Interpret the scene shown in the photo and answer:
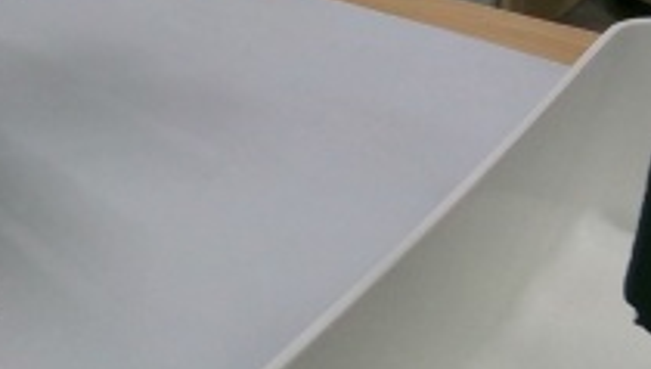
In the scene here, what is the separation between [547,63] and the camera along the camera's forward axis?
43.2 centimetres

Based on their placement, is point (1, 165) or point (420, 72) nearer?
point (1, 165)

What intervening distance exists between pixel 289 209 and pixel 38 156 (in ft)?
0.485

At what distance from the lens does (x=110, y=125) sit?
380mm

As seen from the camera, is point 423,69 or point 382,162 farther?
point 423,69

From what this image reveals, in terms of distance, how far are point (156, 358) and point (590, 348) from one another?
0.157m

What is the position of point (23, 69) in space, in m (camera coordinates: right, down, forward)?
(-0.207, -0.078, 0.434)

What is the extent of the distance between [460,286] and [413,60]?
10.01 inches

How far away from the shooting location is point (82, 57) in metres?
0.450

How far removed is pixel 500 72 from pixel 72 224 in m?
0.267

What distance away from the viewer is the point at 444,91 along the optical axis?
406mm

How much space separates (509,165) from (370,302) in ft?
0.229

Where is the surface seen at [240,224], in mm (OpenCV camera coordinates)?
(-40, 18, 313)

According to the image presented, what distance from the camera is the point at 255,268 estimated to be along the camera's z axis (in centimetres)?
29.0

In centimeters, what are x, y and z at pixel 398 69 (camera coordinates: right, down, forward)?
(4.4, -7.2, 42.7)

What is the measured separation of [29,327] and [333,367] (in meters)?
0.161

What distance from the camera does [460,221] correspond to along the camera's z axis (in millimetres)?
187

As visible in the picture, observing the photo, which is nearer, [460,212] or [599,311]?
[460,212]

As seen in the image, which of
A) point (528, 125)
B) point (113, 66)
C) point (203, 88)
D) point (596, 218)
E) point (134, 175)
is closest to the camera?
point (528, 125)

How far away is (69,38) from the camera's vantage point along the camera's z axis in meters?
0.472

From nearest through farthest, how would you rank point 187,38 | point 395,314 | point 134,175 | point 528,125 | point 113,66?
point 395,314
point 528,125
point 134,175
point 113,66
point 187,38

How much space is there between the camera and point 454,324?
21.6cm

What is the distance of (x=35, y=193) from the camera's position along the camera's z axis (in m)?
0.329
